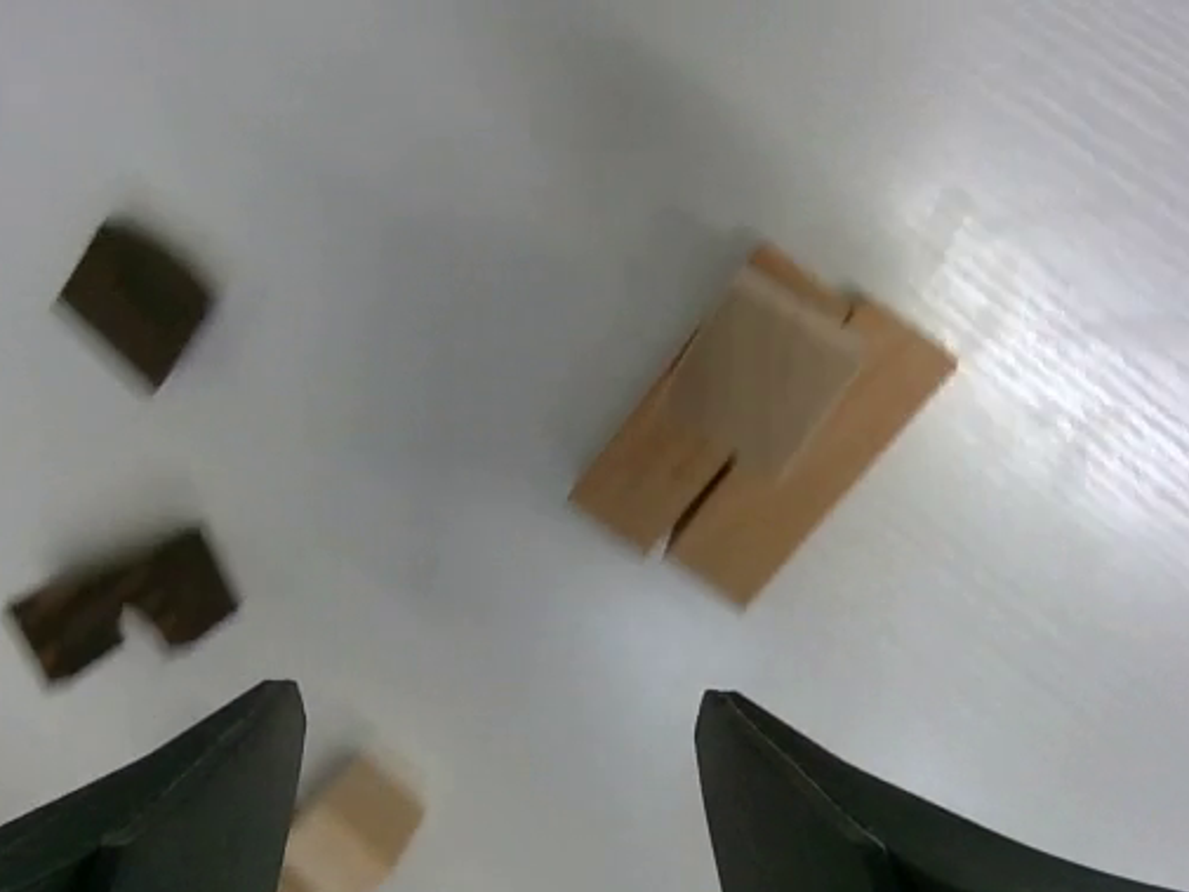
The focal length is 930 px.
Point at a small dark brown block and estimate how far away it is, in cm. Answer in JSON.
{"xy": [140, 295], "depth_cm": 23.9}
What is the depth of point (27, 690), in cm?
32.9
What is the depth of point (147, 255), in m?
0.238
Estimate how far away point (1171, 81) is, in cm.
17.8
